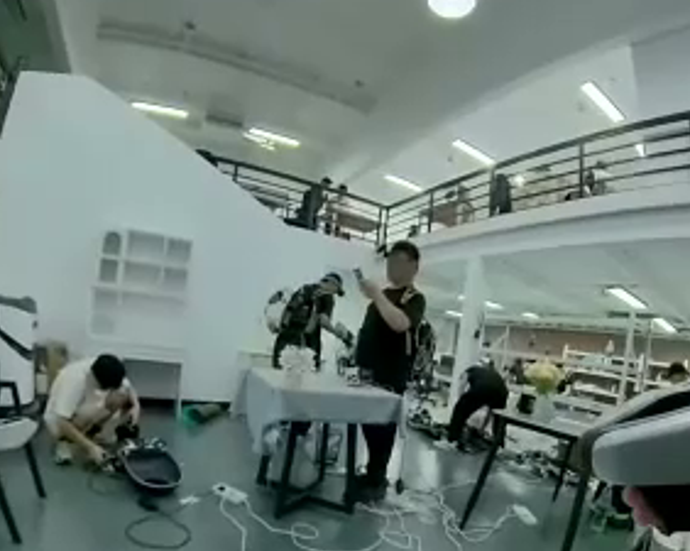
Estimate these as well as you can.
- Tell me the distance from the viewpoint to the point at column 108, row 255. I need it in feet.
- 13.3 feet
- Range to the point at column 608, row 527 (feet)?
- 7.4 feet
- is the point at column 20, row 493 more distant from the lens than the point at column 37, row 187
Reply YES or NO.
- NO
- I need the actual distance from the point at column 434, row 96 to the point at column 37, row 187, not the on-screen one. I need it in feet.
- 24.4 feet
- How far does the camera sit from the point at column 620, row 162 (feet)?
- 14.6 feet
